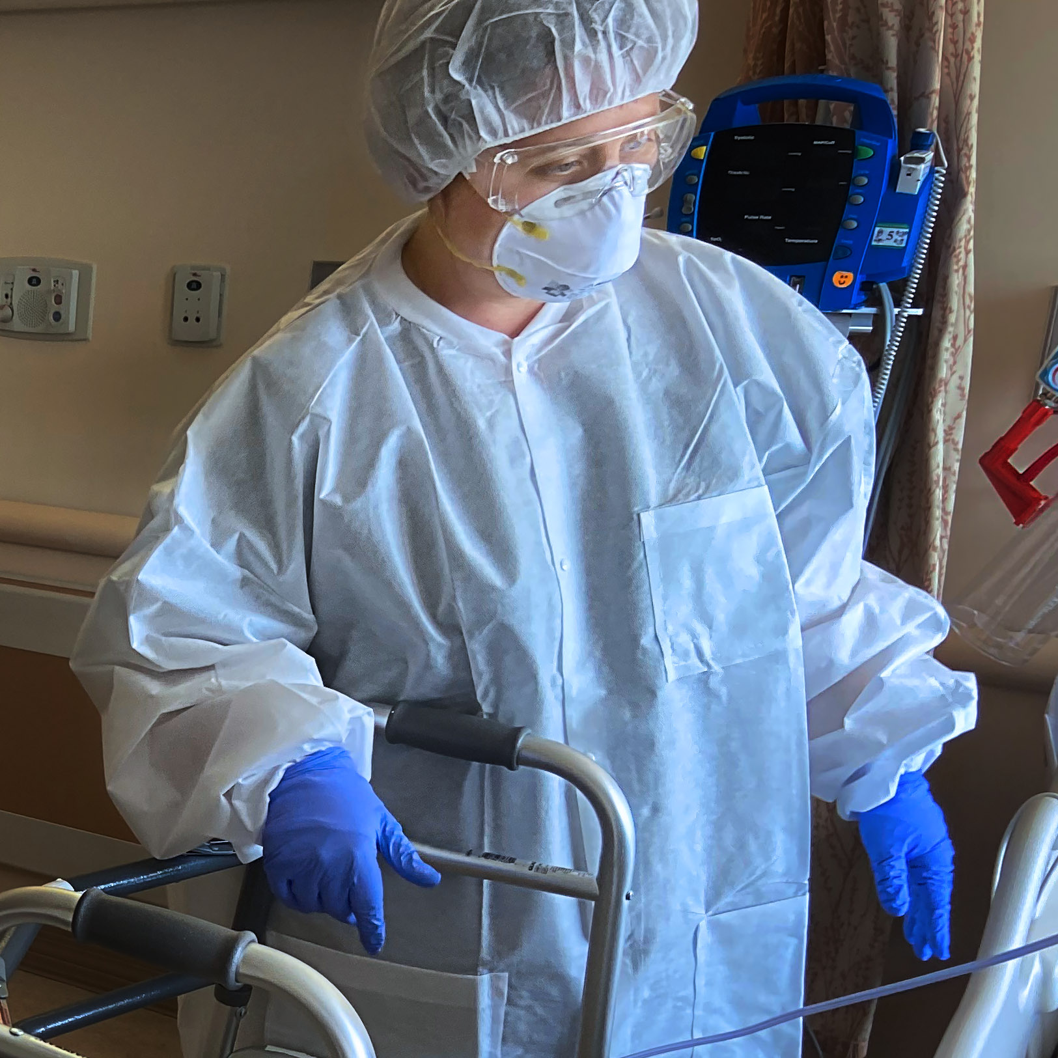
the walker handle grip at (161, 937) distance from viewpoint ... 1.06 m
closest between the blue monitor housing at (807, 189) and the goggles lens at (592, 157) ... The goggles lens
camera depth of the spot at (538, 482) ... 1.43 m
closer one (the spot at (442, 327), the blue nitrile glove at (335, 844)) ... The blue nitrile glove at (335, 844)
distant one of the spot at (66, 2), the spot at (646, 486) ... The spot at (66, 2)
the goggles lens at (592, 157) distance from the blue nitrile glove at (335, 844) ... 0.60 m
